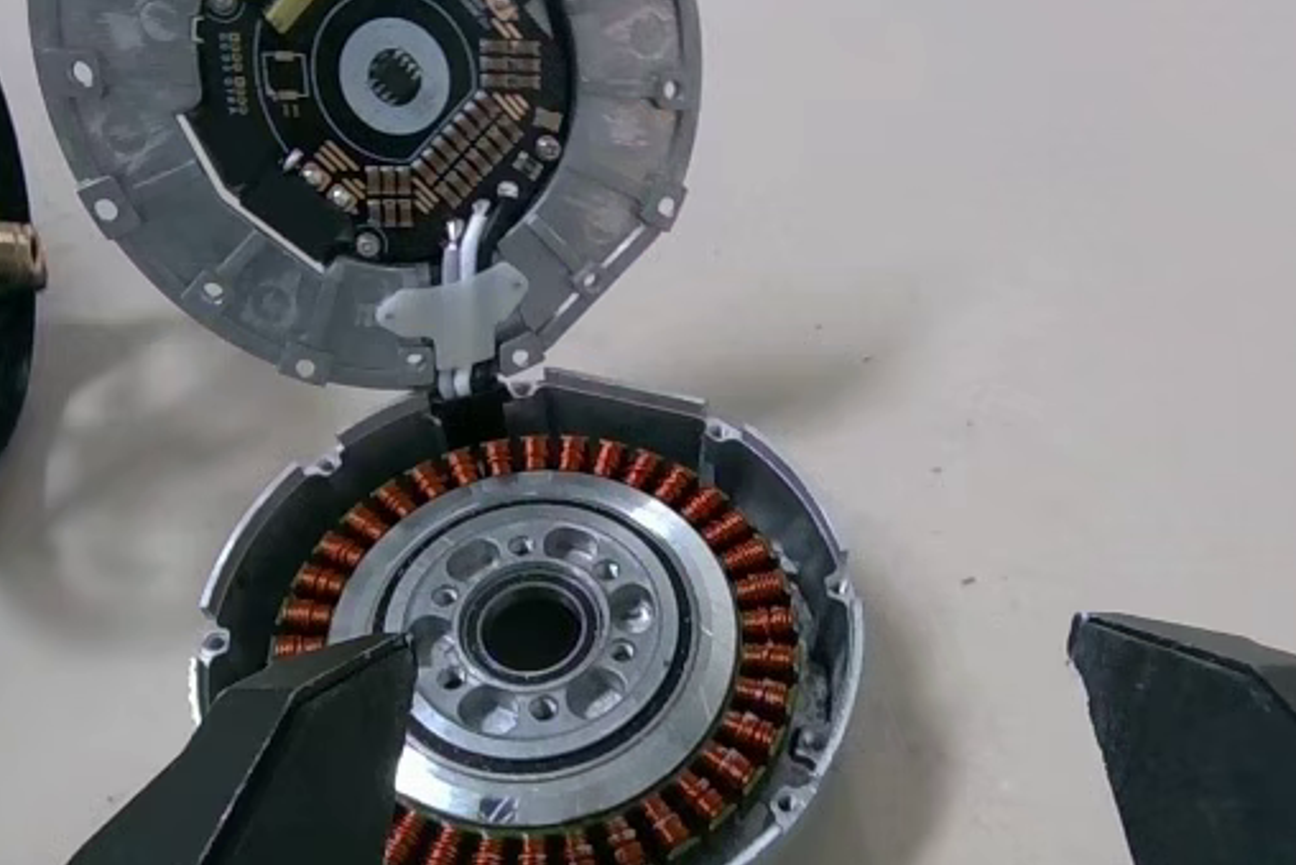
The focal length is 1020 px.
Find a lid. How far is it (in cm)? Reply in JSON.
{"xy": [381, 154], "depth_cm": 15.1}
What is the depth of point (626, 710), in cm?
14.1
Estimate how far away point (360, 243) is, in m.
0.156
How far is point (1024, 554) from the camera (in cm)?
18.4
